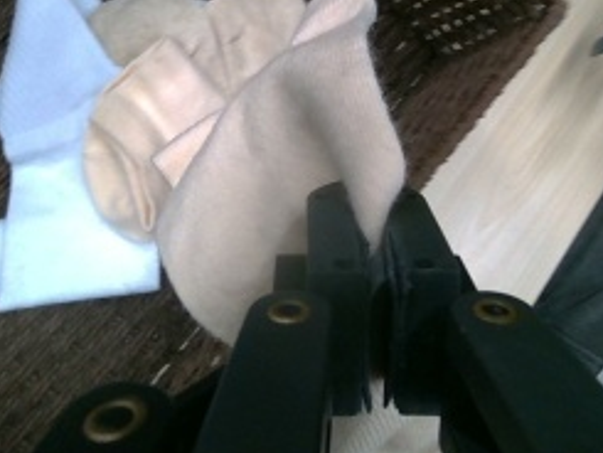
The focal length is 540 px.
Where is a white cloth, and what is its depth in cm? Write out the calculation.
Location: (57, 259)
Opposite edges: (17, 1), (78, 298)
Size in pixels = sqrt((78 - 17)^2 + (298 - 1)^2) = 303 px
Actual size: about 15.5 cm
Distance from the camera = focal length * actual size / size in pixels = 540 * 15.5 / 303 = 27.6 cm
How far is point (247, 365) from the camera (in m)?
0.061
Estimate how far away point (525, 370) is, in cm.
6.1
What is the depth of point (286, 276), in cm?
8.9
